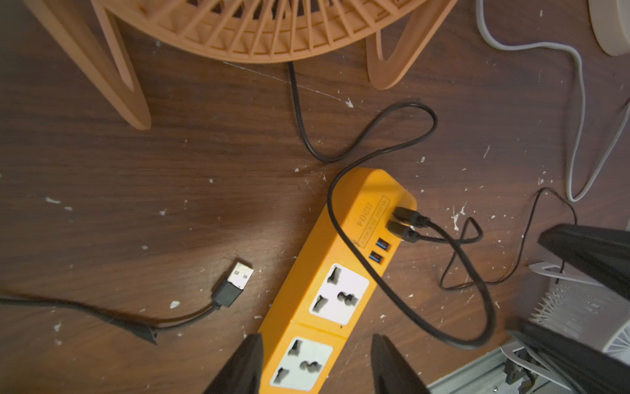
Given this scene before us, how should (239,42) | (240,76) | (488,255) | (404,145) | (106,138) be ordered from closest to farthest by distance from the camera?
(239,42) < (106,138) < (240,76) < (404,145) < (488,255)

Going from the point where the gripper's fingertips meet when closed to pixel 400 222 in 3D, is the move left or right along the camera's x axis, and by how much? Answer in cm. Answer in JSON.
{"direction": "right", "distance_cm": 5.9}

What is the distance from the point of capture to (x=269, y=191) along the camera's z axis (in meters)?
0.15

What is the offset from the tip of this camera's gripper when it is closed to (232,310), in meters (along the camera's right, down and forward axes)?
(-0.057, 0.015, 0.057)

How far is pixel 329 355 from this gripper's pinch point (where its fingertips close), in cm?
7.4

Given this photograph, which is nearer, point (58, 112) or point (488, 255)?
point (58, 112)

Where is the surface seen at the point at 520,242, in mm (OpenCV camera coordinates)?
(264, 40, 283)

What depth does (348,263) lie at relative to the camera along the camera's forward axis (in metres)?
0.15

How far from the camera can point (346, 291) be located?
0.15 metres

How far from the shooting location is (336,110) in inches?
6.33

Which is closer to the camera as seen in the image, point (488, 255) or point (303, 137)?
point (303, 137)

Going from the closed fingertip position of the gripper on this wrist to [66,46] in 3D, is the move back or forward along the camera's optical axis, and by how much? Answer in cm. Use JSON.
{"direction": "back", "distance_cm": 2.8}

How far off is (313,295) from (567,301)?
42.8cm

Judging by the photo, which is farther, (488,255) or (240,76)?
(488,255)

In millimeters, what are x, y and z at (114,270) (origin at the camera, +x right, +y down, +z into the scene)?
(-109, 31, 120)

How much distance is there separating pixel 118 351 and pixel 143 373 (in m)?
0.02

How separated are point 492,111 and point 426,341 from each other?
0.779ft

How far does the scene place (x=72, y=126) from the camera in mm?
105

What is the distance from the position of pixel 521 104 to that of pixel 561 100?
74 millimetres

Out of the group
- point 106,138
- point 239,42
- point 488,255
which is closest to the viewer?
point 239,42

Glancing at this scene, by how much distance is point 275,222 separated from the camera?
15.6 centimetres

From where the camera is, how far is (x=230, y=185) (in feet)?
0.46

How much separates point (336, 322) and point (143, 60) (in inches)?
7.15

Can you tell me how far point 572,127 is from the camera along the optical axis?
274mm

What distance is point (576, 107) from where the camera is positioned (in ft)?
0.88

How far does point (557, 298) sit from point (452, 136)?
13.09 inches

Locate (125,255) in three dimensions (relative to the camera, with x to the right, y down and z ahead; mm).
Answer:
(-104, 24, 121)
